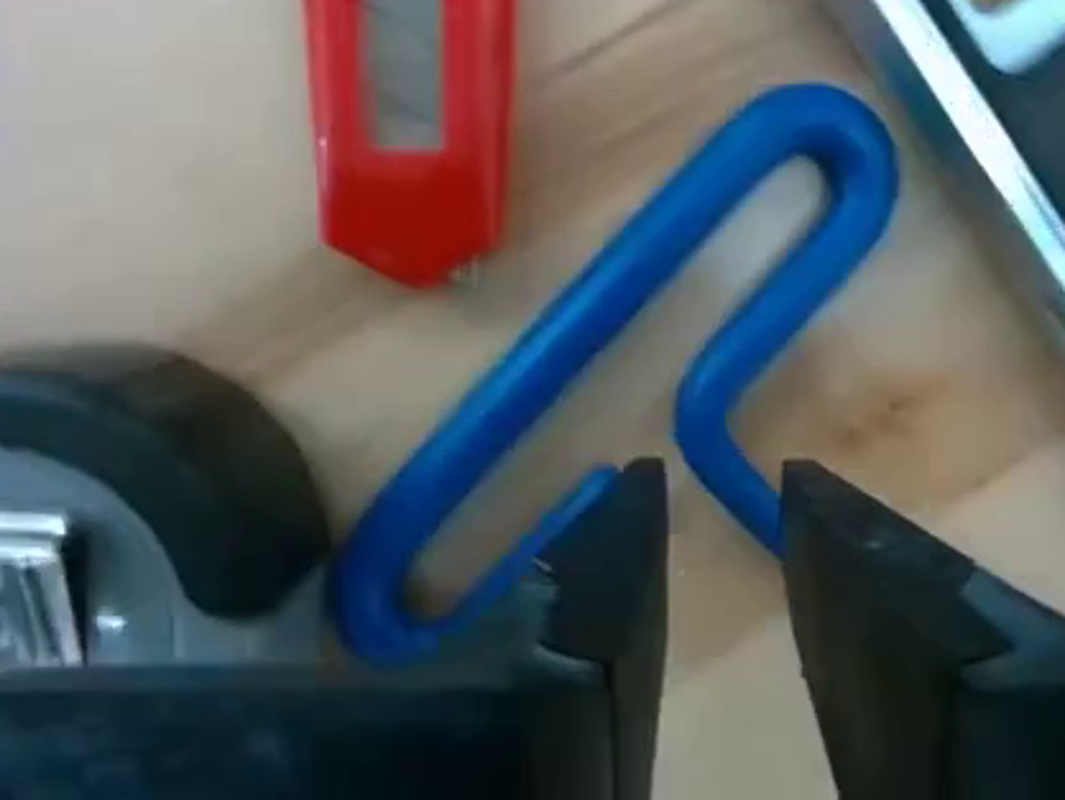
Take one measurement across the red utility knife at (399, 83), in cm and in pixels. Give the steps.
True size ≈ 2.5 cm
Endpoints: (312, 83), (512, 83)
Size in pixels = 512 − 312 = 200 px
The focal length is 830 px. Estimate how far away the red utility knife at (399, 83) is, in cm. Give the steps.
Distance = focal length × true size ÷ size in pixels = 830 × 2.5 ÷ 200 = 10.4 cm
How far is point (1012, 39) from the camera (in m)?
0.103
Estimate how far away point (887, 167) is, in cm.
11.3
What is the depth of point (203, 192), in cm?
11.5
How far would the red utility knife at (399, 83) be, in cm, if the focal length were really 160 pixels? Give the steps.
Distance = focal length × true size ÷ size in pixels = 160 × 2.5 ÷ 200 = 2.0 cm
